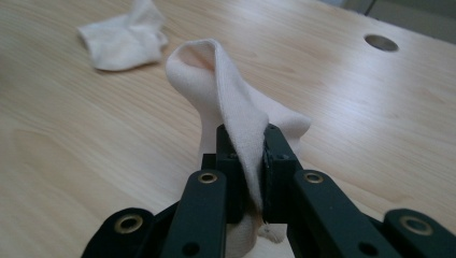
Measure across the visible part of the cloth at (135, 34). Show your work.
True span ≈ 8.5 cm
Endpoints: (90, 53), (163, 23)
Span in pixels = √((163 - 90)² + (53 - 23)²) = 79 px
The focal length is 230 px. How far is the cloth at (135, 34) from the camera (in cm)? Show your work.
Depth = focal length · true span / span in pixels = 230 · 8.5 / 79 = 24.7 cm
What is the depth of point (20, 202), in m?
0.145
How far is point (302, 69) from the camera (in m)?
0.277
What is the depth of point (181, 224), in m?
0.052
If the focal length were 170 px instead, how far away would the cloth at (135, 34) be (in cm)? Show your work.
Depth = focal length · true span / span in pixels = 170 · 8.5 / 79 = 18.3 cm
